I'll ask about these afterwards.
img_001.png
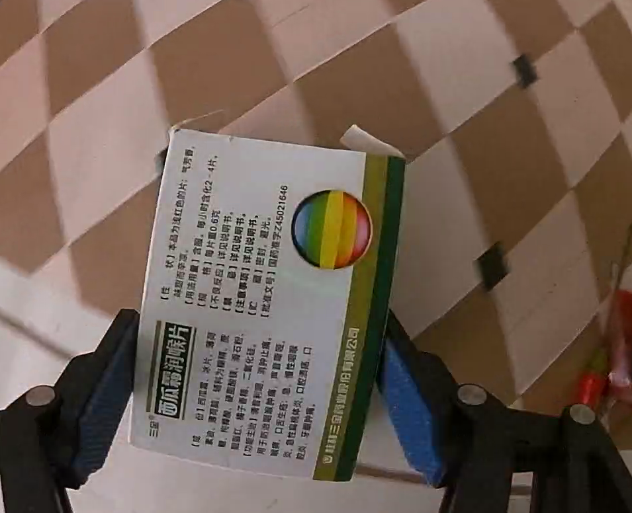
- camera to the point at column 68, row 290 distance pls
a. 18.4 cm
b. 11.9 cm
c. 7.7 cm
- b. 11.9 cm
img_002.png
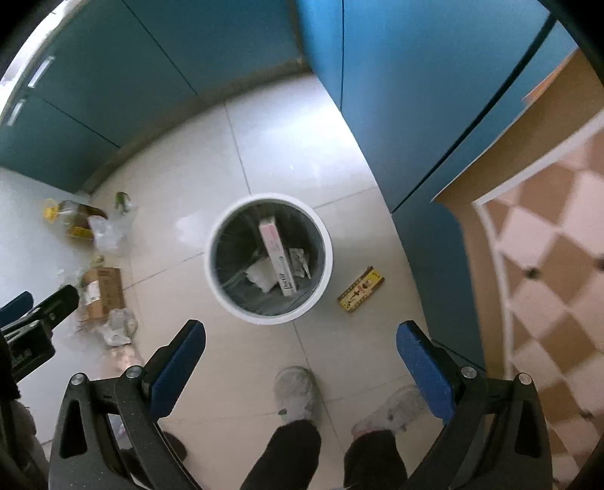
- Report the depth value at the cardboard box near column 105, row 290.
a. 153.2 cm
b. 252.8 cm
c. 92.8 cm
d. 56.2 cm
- d. 56.2 cm
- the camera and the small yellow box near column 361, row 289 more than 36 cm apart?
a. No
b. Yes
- b. Yes
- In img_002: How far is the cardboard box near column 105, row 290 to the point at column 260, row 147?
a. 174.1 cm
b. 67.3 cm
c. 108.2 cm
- b. 67.3 cm
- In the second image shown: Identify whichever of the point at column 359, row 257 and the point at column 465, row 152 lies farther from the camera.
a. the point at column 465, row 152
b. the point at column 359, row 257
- b. the point at column 359, row 257
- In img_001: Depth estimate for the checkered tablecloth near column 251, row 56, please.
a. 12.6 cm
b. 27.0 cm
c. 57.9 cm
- a. 12.6 cm
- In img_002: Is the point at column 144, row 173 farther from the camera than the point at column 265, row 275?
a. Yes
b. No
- a. Yes
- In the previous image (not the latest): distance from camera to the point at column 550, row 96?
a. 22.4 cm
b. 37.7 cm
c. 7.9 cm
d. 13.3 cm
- d. 13.3 cm
